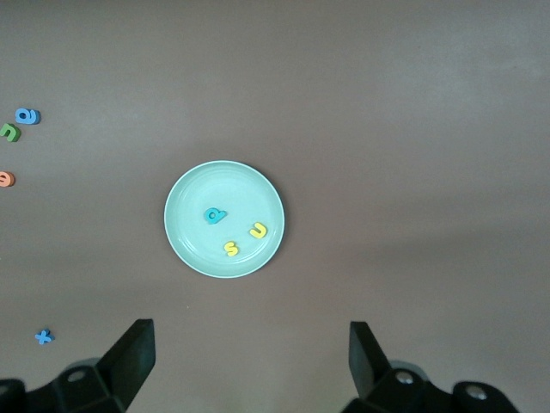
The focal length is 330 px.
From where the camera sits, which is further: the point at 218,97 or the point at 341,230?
the point at 341,230

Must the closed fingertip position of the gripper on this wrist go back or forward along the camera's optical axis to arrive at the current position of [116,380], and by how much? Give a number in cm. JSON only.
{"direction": "back", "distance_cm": 4.9}

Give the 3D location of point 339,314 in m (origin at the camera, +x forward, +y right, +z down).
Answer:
(0.605, 0.113, 0.194)

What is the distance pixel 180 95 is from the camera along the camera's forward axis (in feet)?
1.764

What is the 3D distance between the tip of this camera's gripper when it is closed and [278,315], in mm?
465

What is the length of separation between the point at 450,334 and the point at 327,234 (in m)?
0.301

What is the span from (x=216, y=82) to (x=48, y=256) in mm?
432

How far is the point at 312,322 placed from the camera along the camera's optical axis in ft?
1.998

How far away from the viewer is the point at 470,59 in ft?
1.710

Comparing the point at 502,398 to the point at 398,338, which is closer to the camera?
the point at 502,398

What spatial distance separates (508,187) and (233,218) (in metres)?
0.469

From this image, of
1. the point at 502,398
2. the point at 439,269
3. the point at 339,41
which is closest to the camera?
the point at 502,398

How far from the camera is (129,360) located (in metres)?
0.124

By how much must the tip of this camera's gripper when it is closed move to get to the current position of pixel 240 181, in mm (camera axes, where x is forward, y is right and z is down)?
(390, -51, -103)

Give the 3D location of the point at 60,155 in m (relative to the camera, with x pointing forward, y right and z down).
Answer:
(0.559, -0.367, -0.089)

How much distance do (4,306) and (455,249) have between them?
0.826m

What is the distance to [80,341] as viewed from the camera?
2.048ft

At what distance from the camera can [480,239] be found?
1.888ft

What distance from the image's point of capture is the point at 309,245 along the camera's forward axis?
0.582m

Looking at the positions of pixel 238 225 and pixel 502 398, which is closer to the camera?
pixel 502 398

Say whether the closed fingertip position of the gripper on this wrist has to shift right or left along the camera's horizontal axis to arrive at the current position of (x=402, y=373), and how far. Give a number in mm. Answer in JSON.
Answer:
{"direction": "right", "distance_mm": 51}

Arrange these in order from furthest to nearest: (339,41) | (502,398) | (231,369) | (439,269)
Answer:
(231,369) > (439,269) > (339,41) > (502,398)

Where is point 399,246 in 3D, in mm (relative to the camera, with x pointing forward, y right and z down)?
(580, 213, 67)

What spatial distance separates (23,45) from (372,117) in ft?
1.874

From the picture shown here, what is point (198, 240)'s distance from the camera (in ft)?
1.887

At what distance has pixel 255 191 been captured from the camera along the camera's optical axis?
1.821 feet

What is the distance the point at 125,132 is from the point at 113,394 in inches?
20.27
